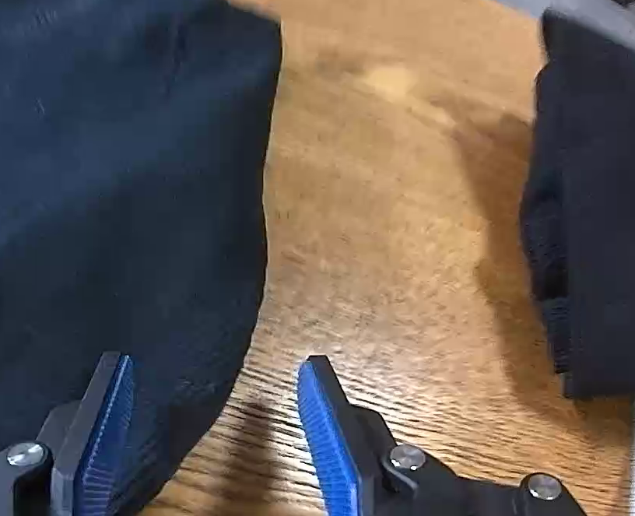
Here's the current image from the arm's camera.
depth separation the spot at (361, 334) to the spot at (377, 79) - 6 centimeters.
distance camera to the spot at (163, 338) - 14 centimeters.
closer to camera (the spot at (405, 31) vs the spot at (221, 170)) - The spot at (221, 170).
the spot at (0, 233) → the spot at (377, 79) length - 19 centimeters.
